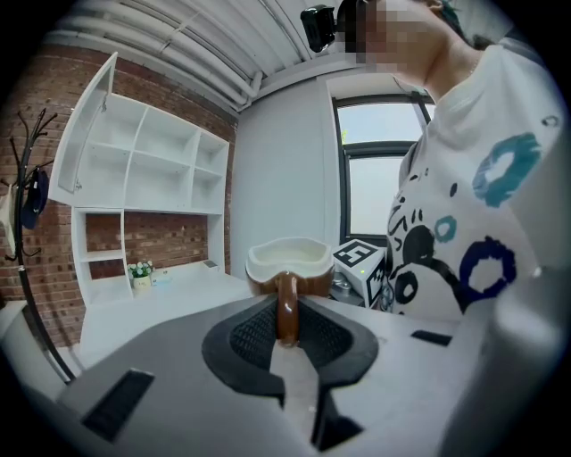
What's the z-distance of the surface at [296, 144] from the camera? About 1.095 metres from the camera.
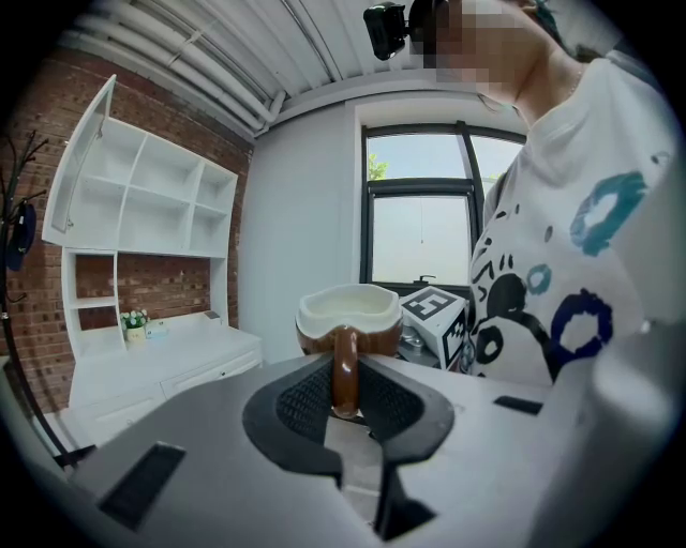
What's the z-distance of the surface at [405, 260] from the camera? About 1.250 metres from the camera.
